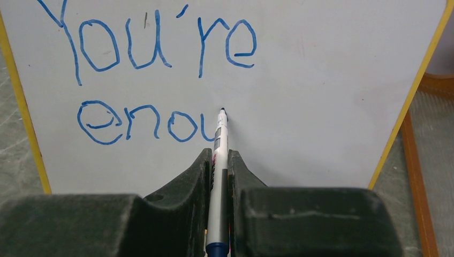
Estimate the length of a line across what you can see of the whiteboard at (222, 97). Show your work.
Physical span ≈ 33.7 cm
Endpoints: (25, 97), (406, 97)
Apparent span = 406 - 25 = 381 px
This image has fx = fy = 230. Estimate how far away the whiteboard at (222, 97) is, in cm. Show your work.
Depth = focal length · physical span / apparent span = 230 · 33.7 / 381 = 20.3 cm
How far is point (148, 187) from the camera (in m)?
0.236
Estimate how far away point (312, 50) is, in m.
0.193
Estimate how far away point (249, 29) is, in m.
0.183
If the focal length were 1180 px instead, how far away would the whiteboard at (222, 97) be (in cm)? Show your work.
Depth = focal length · physical span / apparent span = 1180 · 33.7 / 381 = 104.4 cm
